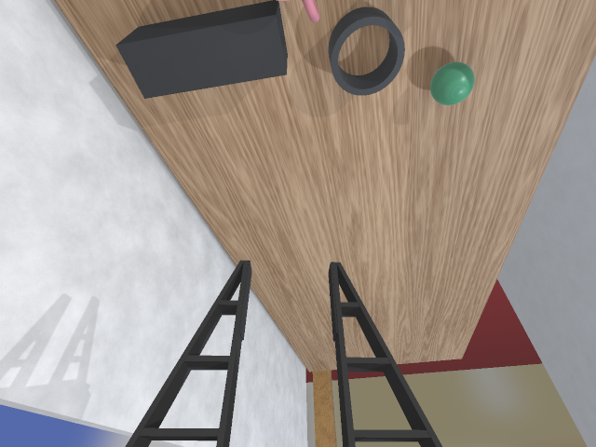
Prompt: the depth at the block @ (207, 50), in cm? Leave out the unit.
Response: 35.3

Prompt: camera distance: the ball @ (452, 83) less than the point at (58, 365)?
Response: No.

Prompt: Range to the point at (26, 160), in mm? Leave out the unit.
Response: 330

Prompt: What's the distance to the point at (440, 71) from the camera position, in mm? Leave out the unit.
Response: 416

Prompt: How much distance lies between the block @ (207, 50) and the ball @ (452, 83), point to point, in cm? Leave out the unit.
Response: 31.9

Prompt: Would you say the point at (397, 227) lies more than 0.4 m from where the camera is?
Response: Yes.

